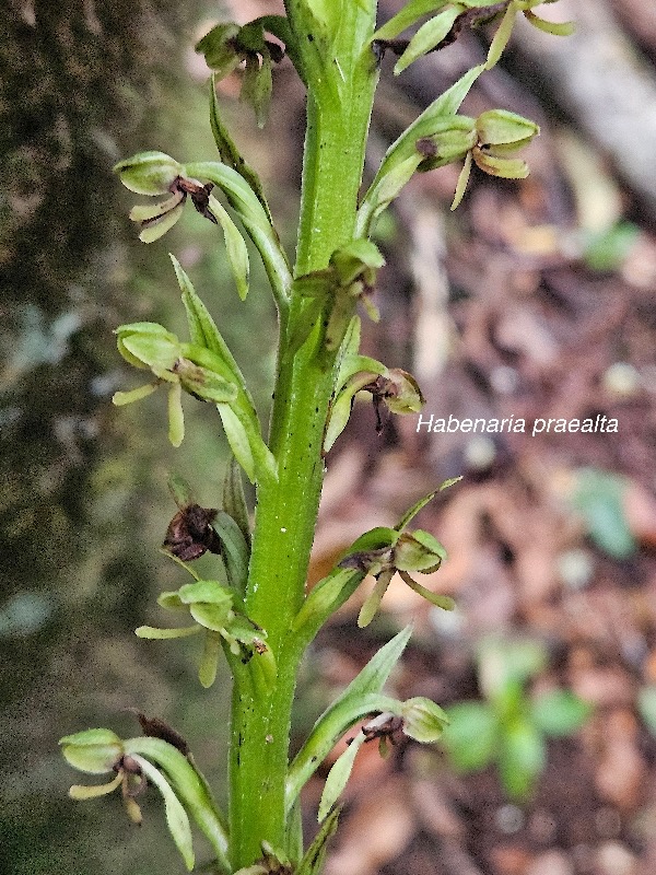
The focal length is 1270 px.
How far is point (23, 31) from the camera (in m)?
0.136
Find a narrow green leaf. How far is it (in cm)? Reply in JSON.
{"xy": [347, 713], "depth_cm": 12.7}
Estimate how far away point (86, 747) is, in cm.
12.4
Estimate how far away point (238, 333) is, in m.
0.171
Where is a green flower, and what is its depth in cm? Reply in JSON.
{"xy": [215, 628], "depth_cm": 11.6}
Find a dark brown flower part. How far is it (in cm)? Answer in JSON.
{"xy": [191, 534], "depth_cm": 12.4}
